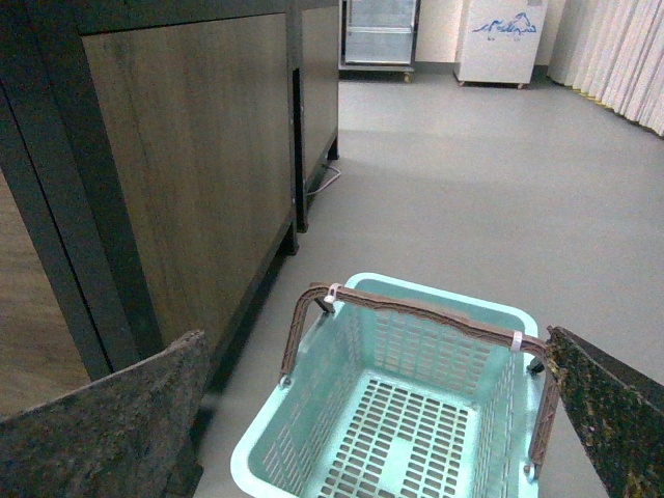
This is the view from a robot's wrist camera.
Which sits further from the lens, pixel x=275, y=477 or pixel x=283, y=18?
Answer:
Pixel x=283, y=18 is the farther one.
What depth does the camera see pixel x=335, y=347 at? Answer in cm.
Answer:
The camera is 60.0 centimetres from pixel x=335, y=347.
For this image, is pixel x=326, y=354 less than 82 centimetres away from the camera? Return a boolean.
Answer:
true
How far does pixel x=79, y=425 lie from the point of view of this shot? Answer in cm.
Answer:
The camera is 6.4 centimetres from pixel x=79, y=425.
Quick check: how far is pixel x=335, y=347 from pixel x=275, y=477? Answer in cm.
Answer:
Somewhere around 19.0 centimetres.
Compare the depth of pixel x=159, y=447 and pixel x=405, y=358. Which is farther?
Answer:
It would be pixel x=405, y=358.
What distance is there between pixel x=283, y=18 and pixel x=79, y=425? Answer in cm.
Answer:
Looks like 92.1 centimetres.
